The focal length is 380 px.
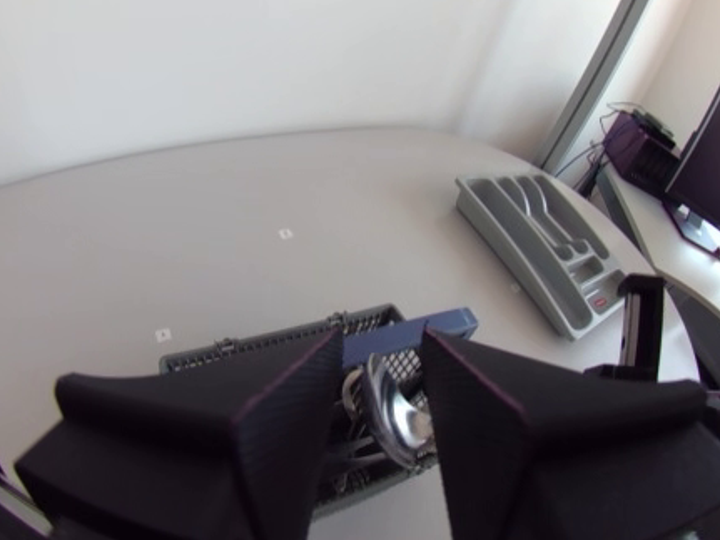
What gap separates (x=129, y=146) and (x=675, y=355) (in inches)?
45.43

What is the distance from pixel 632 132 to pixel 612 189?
232mm

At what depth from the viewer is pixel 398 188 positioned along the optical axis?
692 mm

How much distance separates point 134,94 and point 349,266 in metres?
0.47

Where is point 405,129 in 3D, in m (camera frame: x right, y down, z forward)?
(0.107, -0.335, 0.860)

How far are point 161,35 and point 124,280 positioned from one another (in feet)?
1.25

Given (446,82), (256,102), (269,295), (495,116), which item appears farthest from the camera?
(495,116)

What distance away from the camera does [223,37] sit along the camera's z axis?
0.52 meters

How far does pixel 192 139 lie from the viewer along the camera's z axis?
0.64 meters

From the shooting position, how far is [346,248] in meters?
0.56

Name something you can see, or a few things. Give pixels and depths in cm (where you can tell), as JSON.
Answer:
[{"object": "grey organizer", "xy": [543, 246], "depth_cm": 60.1}, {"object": "spoon bowl", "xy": [406, 413]}]

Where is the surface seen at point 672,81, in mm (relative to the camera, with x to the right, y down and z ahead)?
(1699, -991, 1340)

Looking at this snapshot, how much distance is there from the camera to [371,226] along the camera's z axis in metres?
0.60

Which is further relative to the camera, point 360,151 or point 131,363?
point 360,151

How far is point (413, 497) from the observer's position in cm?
34.5

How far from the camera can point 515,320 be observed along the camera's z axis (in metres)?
0.54

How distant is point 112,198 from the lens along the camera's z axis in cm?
49.9

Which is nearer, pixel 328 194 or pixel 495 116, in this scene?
pixel 328 194
